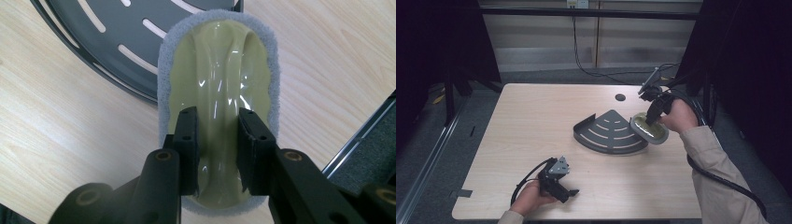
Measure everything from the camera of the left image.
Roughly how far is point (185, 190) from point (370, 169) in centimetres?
139.9

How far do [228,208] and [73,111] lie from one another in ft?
0.723

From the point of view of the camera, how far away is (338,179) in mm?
1091

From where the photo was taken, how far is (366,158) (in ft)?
3.516

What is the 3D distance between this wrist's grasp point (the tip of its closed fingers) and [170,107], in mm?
29

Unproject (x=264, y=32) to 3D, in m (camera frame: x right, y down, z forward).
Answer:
(0.041, -0.049, 0.125)

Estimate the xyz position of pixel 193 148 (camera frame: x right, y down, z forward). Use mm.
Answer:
(-1, 14, 76)

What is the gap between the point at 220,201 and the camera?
0.097 metres

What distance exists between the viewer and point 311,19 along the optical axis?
24.1cm

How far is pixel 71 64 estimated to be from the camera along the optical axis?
0.764ft

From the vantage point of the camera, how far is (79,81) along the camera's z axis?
0.776 feet

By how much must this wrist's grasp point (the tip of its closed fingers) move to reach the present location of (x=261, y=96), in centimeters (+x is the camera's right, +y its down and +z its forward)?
(3.0, -1.6, 1.1)

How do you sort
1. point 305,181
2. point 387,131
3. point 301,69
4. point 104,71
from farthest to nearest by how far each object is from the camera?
point 387,131 → point 301,69 → point 104,71 → point 305,181

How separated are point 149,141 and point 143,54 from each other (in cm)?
10.5

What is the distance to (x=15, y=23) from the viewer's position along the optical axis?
0.730 ft

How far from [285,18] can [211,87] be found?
202 mm

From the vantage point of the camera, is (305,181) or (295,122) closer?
(305,181)

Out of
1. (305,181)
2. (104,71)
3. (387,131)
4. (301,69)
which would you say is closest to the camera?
(305,181)

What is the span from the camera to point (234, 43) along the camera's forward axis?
0.095 m

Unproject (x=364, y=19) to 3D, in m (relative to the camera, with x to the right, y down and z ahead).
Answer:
(0.203, -0.111, 0.245)

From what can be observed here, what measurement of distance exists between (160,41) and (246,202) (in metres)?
0.194

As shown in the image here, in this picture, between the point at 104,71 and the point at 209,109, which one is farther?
the point at 104,71

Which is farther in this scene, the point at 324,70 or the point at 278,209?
the point at 324,70

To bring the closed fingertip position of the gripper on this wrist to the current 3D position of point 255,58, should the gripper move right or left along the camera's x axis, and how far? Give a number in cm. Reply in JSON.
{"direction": "right", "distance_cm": 2.4}

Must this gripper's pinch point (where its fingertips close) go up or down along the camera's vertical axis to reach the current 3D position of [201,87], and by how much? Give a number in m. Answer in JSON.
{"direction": "up", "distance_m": 0.018}

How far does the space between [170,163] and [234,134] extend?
0.127ft

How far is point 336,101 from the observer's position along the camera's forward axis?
261 mm
